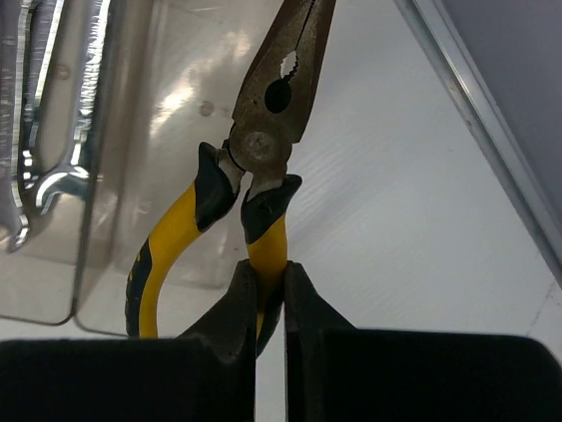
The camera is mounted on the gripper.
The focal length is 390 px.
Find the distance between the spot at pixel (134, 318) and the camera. 15.0 centimeters
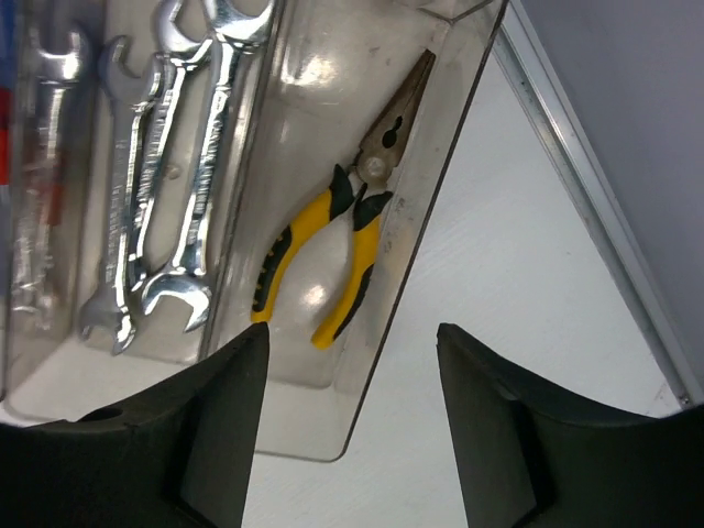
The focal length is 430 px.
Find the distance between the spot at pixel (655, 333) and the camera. 29.7 centimeters
